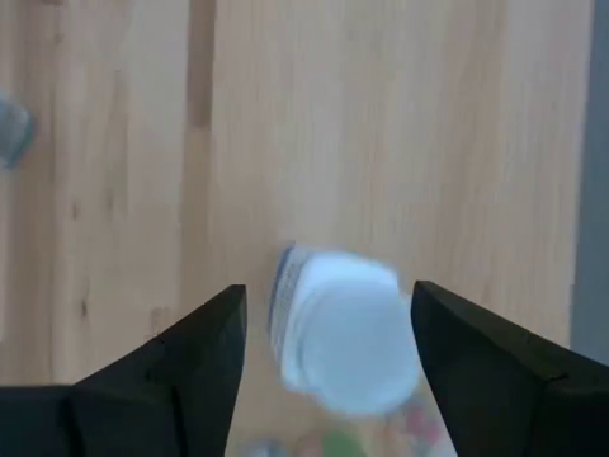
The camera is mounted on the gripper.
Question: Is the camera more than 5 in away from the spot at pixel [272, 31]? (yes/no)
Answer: yes

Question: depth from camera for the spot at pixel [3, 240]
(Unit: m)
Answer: approx. 0.301 m

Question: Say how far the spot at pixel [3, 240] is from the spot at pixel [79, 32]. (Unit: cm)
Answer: approx. 16.8 cm

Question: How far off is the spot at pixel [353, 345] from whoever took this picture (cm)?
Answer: approx. 12.2 cm

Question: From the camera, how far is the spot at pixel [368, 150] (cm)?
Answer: approx. 19.7 cm

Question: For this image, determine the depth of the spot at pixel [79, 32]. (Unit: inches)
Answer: approx. 12.0 in

